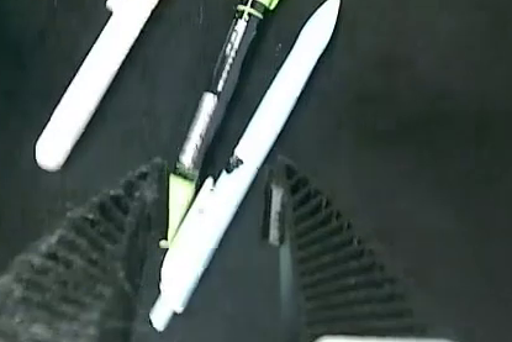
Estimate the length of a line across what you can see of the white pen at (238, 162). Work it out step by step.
Physical span ~ 14.6 cm
Opposite edges: (151, 323), (327, 0)
Span in the image = sqrt((327 - 151)**2 + (323 - 0)**2) = 368 px
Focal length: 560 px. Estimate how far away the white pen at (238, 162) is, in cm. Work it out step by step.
Depth = focal length * physical span / span in the image = 560 * 14.6 / 368 = 22.2 cm
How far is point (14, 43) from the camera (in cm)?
22.1
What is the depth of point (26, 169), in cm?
22.3
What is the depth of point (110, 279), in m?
0.094
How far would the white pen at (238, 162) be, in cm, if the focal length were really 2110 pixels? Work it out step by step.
Depth = focal length * physical span / span in the image = 2110 * 14.6 / 368 = 83.7 cm
